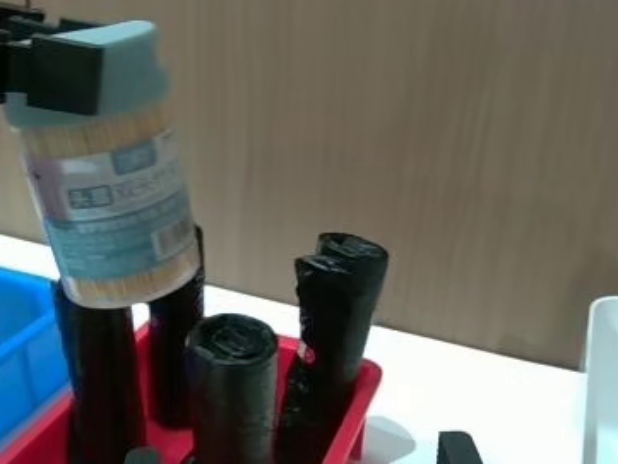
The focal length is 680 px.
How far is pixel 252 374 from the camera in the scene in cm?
30.3

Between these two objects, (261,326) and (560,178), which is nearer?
(261,326)

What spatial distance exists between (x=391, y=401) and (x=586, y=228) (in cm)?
21.0

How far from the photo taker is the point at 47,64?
0.559ft

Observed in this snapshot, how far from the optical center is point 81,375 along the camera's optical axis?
1.220ft

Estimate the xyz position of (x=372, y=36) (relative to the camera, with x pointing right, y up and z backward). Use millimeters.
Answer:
(51, 158, -554)

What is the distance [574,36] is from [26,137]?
432mm

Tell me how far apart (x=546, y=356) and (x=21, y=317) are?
459mm

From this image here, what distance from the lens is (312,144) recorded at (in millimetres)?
608

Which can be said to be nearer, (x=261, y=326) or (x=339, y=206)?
(x=261, y=326)

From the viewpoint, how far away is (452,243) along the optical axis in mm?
595

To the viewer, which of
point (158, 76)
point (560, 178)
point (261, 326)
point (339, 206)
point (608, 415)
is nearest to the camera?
point (158, 76)

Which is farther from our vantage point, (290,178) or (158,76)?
(290,178)

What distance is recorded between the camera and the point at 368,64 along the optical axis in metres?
0.563

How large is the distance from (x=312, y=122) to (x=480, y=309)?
224 millimetres

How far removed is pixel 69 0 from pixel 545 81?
1.443 feet

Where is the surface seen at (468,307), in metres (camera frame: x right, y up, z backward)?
(0.144, -0.068, -0.613)

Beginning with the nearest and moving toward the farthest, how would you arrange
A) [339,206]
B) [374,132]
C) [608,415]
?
[608,415] < [374,132] < [339,206]

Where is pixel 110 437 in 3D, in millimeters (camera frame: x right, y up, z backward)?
(-117, -121, -389)

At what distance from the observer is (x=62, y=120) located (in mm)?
183

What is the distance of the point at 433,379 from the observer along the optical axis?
1.893 feet

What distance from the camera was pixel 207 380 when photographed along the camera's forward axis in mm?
308

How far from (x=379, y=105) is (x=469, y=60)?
0.082 m
